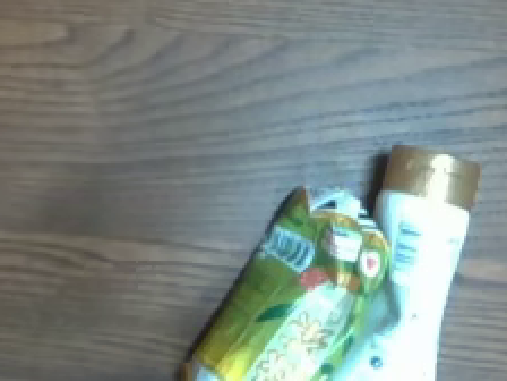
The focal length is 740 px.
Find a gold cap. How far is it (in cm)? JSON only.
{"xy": [426, 173], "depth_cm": 37.7}
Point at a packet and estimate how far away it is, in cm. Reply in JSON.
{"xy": [277, 343], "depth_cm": 36.2}
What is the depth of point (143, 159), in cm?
42.4
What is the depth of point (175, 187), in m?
0.421
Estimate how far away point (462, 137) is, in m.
0.430
